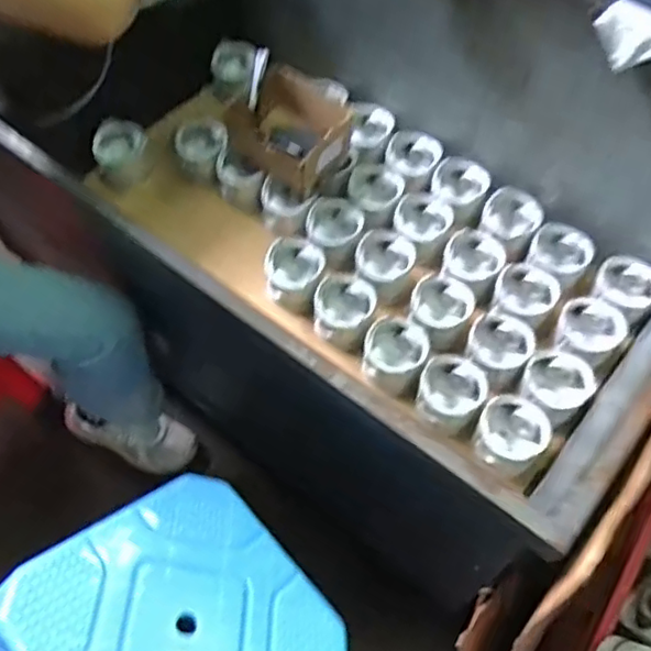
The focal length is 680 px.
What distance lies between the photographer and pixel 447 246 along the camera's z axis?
1.237 meters

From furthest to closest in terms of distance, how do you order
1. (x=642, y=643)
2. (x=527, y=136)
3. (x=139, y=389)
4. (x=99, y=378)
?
(x=527, y=136) > (x=139, y=389) > (x=99, y=378) > (x=642, y=643)

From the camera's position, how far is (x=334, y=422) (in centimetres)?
135.1

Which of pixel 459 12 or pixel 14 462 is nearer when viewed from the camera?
pixel 459 12

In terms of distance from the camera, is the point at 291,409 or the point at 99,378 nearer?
the point at 99,378

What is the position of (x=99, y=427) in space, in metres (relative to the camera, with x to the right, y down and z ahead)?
(-0.417, 0.188, 1.251)

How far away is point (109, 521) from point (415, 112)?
995mm

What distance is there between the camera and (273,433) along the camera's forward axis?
1334mm

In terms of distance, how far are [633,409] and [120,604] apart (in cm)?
52.3

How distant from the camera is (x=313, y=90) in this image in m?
1.369

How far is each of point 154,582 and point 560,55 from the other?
94.1cm

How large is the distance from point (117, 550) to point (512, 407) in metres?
0.654

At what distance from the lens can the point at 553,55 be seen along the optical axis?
1061 mm

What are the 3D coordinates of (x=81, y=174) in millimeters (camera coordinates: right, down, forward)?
(-476, -295, 1324)

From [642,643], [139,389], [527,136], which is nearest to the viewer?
[642,643]

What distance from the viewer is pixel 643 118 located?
1051 millimetres

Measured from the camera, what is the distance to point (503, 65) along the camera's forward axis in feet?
3.791

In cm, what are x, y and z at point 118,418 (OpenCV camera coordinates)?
(-35.7, 16.0, 116.8)

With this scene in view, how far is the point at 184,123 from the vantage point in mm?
1423

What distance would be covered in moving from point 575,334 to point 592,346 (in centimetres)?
3.4

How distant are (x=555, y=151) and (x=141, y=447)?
3.049 feet

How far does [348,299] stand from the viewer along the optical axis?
3.980 feet
